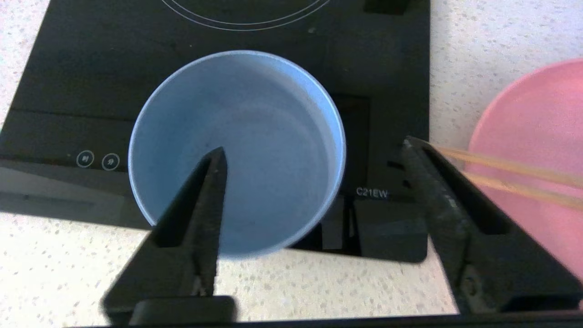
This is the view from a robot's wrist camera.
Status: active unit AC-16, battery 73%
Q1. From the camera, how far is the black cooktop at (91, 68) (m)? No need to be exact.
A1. 0.24

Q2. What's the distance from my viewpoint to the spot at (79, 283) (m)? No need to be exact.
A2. 0.19

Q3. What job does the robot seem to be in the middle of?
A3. It seems to be handling or arranging dishes in a kitchen, though the exact task isn't clear.

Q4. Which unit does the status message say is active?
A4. The active unit is AC-16.

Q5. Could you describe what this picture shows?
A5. A two-fingered black gripper is over a speckled counter with a blue-grey bowl on a black cooktop and a pink dish with two thin sticks at the right.

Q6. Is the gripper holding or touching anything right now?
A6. Nothing is clearly in its grip

